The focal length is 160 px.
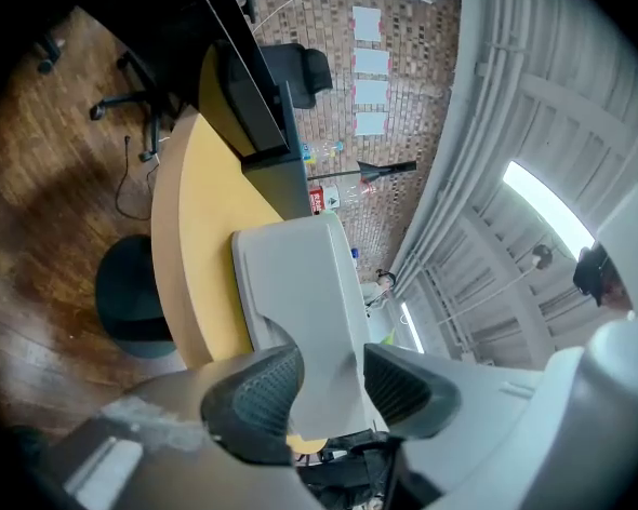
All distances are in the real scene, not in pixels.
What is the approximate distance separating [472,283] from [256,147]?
9.013ft

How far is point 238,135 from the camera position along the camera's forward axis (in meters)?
0.14

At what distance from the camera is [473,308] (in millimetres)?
1674

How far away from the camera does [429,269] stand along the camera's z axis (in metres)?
2.68

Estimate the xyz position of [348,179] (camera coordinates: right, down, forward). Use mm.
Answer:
(103, -265, 538)

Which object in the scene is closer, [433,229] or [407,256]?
[433,229]

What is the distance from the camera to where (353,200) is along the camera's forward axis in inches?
21.79

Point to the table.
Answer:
[193, 231]

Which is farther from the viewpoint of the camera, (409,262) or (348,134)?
(409,262)

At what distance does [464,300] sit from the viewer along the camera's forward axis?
185.2 cm

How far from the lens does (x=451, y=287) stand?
2144 mm

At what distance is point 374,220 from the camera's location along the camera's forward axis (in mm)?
2186

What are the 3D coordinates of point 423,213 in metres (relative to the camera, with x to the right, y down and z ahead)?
(1.533, -0.625, 2.118)

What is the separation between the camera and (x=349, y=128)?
1263 millimetres

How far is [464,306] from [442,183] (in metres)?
1.80

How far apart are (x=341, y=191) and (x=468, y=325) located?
2.69 m

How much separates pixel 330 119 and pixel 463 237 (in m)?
2.29

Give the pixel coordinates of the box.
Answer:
[301,296]
